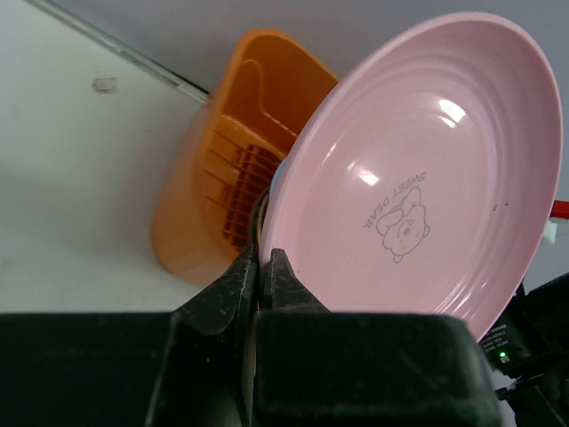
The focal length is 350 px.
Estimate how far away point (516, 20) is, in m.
0.375
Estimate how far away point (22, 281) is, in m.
0.310
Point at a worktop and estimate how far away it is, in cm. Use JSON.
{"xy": [71, 178], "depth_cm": 36.0}
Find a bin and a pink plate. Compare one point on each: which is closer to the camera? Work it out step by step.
Bin: at (191, 213), depth ≈ 27.4 cm
Pink plate: at (419, 178), depth ≈ 17.5 cm
Depths: 17.5 < 27.4
Closer to the camera: pink plate
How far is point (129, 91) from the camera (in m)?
0.431
